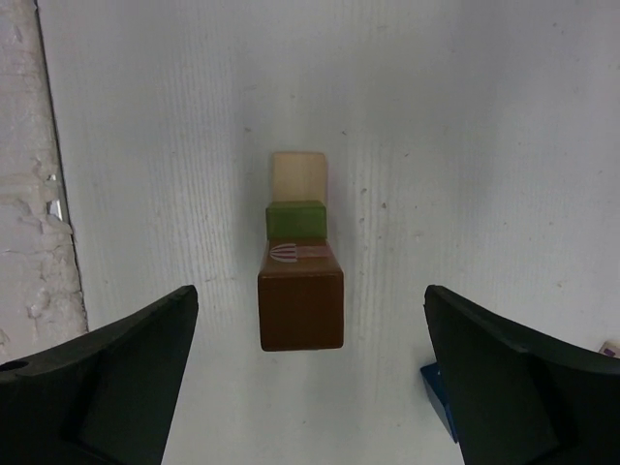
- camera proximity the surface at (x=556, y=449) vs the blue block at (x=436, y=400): The surface at (x=556, y=449).
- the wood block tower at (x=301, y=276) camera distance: 12.9 cm.
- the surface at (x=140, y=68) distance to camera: 20.5 cm.
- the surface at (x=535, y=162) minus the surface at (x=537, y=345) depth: 15.1 cm.
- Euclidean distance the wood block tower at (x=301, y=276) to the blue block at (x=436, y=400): 16.5 cm.
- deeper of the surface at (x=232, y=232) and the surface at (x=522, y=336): The surface at (x=232, y=232).
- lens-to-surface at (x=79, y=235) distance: 21.9 cm.
